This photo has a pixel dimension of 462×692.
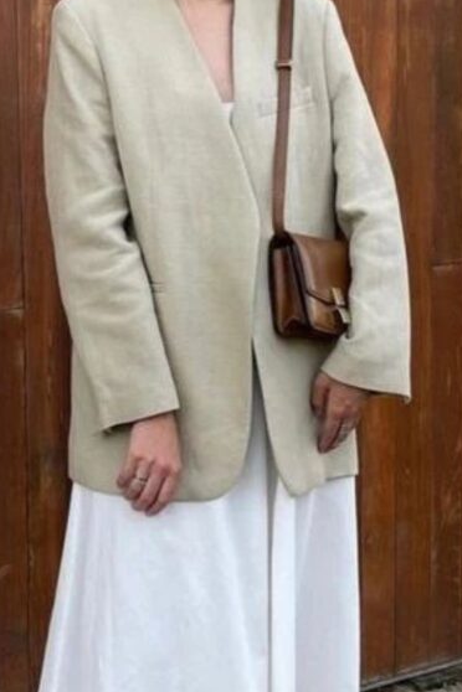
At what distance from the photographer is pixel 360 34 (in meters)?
4.10

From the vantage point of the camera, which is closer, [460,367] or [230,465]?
[230,465]

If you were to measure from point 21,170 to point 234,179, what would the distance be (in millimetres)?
859

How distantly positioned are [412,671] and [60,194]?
211cm

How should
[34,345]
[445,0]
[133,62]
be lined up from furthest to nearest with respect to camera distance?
[445,0] → [34,345] → [133,62]

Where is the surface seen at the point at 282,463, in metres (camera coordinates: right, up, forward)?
(0.09, -0.20, 2.86)

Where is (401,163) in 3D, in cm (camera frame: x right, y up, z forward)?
(42, 45, 422)

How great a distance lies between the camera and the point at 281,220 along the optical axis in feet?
9.33

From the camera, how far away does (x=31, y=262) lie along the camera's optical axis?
11.7 feet

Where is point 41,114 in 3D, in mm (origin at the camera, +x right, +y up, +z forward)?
(-391, 478, 3547)

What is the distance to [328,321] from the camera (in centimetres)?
285

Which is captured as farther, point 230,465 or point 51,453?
point 51,453

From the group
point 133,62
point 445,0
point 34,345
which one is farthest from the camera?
point 445,0

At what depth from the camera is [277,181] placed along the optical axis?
2.85 meters

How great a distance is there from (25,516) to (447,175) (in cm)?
144

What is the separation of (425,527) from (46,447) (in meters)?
1.19

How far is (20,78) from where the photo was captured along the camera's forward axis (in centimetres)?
350

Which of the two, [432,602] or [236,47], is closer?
[236,47]

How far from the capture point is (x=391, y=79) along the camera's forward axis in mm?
4174

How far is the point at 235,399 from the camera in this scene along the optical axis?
112 inches

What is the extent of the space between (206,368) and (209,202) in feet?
0.89

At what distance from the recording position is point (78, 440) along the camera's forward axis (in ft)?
9.52

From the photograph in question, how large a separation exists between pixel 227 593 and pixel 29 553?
0.91m
